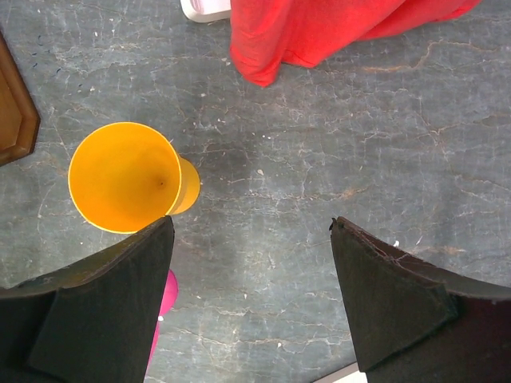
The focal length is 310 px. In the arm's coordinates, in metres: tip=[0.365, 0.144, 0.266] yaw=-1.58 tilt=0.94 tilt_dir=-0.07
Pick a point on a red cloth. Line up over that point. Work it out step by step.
Red cloth: at (299, 32)
Going straight down, the gripper lands at: (237, 215)
Gap right in the picture ≈ 0.064 m
Gap up in the picture ≈ 0.197 m
Picture right, in the arm's axes = (cos(yaw), sin(yaw)) = (cos(-1.58), sin(-1.58)) = (-0.009, -1.000)
Picture up, in the arm's axes = (-sin(yaw), cos(yaw)) = (1.000, -0.009)
Move = gap right × picture right + gap up × picture up = 0.064 × (-0.009, -1.000) + 0.197 × (1.000, -0.009) = (0.196, -0.066) m
New position = tip + move = (0.365, 0.144) + (0.196, -0.066) = (0.561, 0.078) m
Distance to move = √(0.196² + (-0.066)²) = 0.207 m
Lined up already (within 0.02 m)? 0.207 ≥ 0.02, so no
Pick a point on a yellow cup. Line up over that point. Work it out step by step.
Yellow cup: at (128, 179)
Going straight down, the gripper lands at: (237, 215)
Gap right in the picture ≈ -0.109 m
Gap up in the picture ≈ 0.039 m
Picture right, in the arm's axes = (cos(yaw), sin(yaw)) = (cos(-1.58), sin(-1.58)) = (-0.009, -1.000)
Picture up, in the arm's axes = (-sin(yaw), cos(yaw)) = (1.000, -0.009)
Move = gap right × picture right + gap up × picture up = -0.109 × (-0.009, -1.000) + 0.039 × (1.000, -0.009) = (0.040, 0.109) m
New position = tip + move = (0.365, 0.144) + (0.040, 0.109) = (0.405, 0.253) m
Distance to move = √(0.040² + 0.109²) = 0.116 m
Lined up already (within 0.02 m)? 0.116 ≥ 0.02, so no
